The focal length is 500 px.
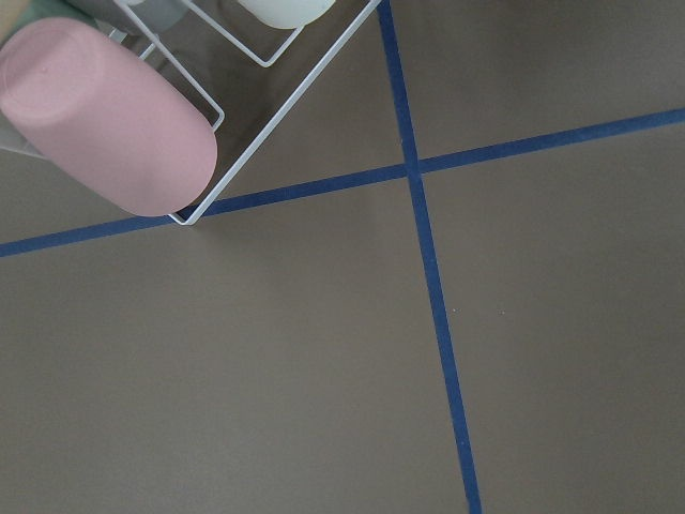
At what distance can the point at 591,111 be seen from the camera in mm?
347

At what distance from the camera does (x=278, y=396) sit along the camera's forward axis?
37.3 cm

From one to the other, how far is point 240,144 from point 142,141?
0.12m

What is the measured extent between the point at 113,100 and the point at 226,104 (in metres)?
0.15

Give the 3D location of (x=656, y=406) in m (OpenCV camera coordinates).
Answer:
(0.223, 0.104, 0.353)

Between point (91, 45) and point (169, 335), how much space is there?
0.22 metres

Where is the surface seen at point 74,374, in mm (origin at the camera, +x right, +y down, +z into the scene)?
(-207, 88, 383)

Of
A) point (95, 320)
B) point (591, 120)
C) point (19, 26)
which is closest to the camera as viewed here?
point (19, 26)

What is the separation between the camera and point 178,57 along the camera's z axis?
365 millimetres

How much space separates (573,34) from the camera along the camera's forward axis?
1.131ft

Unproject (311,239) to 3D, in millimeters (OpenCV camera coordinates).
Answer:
(-23, -15, 365)

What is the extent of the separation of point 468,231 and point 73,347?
1.019 ft

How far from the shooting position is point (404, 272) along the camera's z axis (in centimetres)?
36.2

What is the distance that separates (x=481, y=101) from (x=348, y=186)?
111 millimetres

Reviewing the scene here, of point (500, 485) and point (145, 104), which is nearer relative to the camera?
point (145, 104)

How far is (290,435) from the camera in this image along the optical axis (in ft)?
1.23

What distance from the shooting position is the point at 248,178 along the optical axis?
0.37 metres

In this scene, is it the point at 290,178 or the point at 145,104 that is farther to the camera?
the point at 290,178

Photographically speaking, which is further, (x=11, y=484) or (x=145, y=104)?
(x=11, y=484)

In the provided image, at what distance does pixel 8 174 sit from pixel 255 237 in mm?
198

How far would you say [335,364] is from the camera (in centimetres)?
36.9

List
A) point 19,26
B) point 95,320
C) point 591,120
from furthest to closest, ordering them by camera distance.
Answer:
point 95,320
point 591,120
point 19,26

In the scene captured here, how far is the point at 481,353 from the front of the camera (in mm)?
361
